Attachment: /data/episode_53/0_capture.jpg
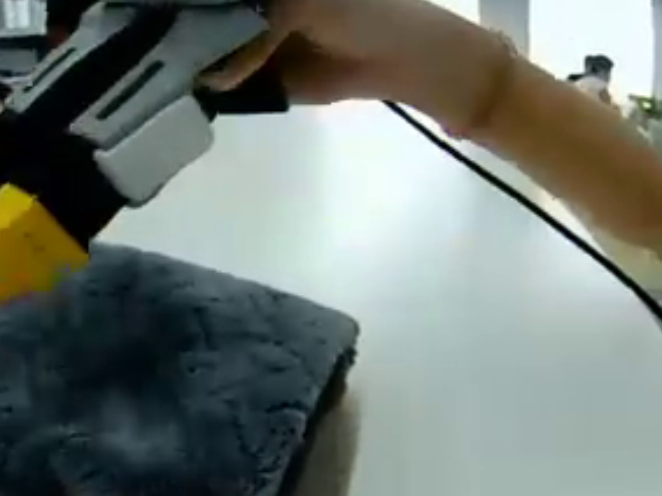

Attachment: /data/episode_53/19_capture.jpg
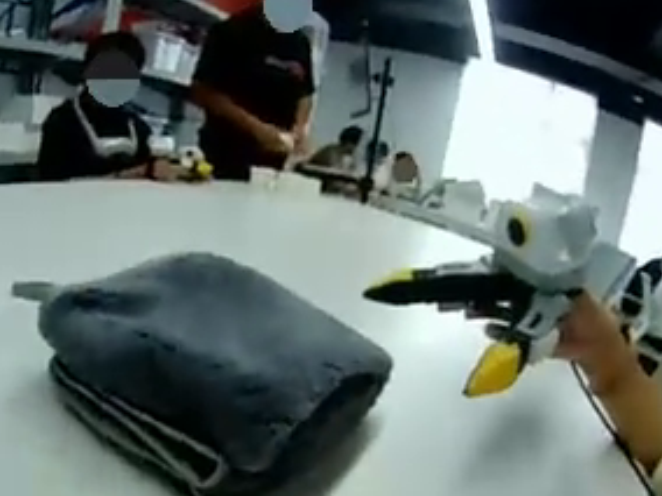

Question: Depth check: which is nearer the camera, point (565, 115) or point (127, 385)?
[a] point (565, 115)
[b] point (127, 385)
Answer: b

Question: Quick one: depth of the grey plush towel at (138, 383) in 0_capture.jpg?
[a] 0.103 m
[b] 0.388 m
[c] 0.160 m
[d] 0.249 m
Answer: c

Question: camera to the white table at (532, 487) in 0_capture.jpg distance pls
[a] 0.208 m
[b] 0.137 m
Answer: a

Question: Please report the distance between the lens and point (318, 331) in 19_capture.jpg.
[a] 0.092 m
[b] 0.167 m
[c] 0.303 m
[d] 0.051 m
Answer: c

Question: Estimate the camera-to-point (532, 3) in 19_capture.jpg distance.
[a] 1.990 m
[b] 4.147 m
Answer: b

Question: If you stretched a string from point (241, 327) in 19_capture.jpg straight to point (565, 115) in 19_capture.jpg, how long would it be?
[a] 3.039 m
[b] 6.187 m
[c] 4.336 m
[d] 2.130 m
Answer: b

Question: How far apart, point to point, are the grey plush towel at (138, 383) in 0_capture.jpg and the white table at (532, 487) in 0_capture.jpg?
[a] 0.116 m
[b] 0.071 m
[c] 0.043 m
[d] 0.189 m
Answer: d

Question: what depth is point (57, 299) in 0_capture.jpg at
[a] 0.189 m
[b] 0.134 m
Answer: a

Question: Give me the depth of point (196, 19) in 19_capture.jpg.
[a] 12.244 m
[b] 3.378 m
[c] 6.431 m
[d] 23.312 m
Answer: b

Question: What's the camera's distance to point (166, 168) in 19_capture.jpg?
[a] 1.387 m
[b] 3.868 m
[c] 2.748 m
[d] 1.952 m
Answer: a

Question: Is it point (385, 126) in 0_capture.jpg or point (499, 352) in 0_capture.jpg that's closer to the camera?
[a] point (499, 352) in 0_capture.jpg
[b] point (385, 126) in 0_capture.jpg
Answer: a

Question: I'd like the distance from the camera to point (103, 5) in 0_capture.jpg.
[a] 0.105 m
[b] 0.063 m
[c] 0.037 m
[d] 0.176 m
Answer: d

